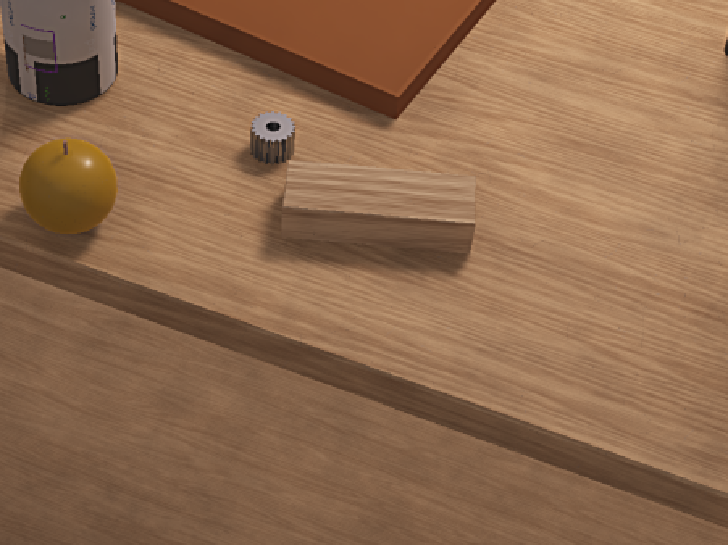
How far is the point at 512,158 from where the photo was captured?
110.7 cm

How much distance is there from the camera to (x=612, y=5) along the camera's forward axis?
1226 millimetres

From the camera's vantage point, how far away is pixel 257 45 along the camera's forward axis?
1.15 m

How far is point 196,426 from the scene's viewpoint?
2.09 m

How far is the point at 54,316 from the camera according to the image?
2197 millimetres

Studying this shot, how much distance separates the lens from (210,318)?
3.281ft

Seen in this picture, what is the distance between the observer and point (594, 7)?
4.013ft

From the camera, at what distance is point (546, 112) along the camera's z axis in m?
1.14

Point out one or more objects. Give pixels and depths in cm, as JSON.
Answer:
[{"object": "block", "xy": [380, 207], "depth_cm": 102.8}, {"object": "gear", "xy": [271, 137], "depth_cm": 107.3}, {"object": "can", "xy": [57, 7], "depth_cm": 104.3}]
